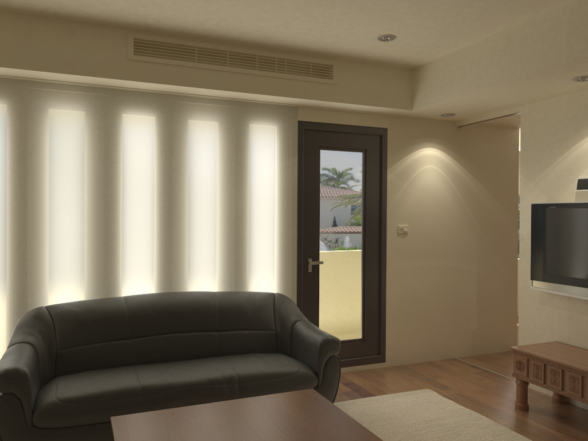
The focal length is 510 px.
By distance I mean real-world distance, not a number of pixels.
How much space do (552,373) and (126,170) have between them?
3695mm

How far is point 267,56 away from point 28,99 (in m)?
1.94

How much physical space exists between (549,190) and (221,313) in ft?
9.92

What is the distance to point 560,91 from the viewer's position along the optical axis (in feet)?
13.7

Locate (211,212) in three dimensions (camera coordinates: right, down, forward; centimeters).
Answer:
(-73, -7, 451)

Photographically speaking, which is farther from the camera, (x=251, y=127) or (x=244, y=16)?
(x=251, y=127)

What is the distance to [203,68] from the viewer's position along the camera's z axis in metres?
4.18

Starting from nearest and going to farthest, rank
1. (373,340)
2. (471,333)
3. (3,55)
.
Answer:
(3,55) < (373,340) < (471,333)

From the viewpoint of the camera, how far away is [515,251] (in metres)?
5.95

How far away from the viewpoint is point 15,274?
12.8ft

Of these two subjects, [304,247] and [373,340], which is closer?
[304,247]

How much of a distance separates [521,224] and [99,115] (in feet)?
12.7

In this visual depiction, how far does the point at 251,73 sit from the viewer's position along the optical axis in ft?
14.2

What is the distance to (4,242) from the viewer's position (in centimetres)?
388

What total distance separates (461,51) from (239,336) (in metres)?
3.05

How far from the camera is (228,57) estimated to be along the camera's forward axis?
4443 mm

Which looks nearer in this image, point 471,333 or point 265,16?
point 265,16

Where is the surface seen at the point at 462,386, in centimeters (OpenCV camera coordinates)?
(155, 153, 468)

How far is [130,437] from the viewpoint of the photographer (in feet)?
8.09

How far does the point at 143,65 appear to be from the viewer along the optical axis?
3995mm

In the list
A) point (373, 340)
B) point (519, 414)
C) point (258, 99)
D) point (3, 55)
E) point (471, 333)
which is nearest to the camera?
point (3, 55)

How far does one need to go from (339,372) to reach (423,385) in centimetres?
126

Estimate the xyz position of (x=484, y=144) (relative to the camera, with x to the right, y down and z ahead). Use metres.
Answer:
(2.16, -0.86, 5.75)
